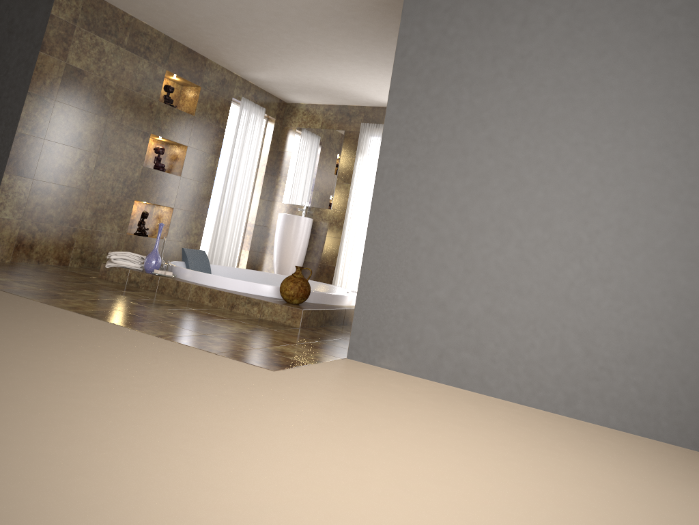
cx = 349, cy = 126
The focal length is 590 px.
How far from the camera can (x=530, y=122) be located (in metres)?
3.09

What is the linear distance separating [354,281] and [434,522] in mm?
6084

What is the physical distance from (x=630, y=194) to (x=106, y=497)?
247 cm

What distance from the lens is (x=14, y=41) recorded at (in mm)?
5299

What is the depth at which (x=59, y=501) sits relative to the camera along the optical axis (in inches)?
44.5

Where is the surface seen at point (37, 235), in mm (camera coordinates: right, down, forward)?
(-2735, 954, 5179)

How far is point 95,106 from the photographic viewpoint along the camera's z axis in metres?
5.64

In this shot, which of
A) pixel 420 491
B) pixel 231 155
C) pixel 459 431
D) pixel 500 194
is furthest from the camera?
pixel 231 155

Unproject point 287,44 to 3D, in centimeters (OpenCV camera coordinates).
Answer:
(-63, -84, 604)

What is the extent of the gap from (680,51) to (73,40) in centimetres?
486

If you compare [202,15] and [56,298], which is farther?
[202,15]

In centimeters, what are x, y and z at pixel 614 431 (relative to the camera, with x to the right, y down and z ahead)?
(114, 131, 254)

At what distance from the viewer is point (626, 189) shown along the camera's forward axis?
281 centimetres

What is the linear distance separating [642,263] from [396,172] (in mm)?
1306

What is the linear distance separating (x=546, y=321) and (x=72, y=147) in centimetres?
443

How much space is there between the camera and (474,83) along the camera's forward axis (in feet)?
10.8

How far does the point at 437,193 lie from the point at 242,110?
4.79 meters

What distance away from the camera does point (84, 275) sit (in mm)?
4992

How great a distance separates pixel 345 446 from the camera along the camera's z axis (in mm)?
1743

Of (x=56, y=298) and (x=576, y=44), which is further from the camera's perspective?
(x=56, y=298)

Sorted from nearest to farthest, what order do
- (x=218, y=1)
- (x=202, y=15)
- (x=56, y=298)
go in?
(x=56, y=298)
(x=218, y=1)
(x=202, y=15)

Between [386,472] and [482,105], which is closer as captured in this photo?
[386,472]

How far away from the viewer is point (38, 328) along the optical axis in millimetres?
2623
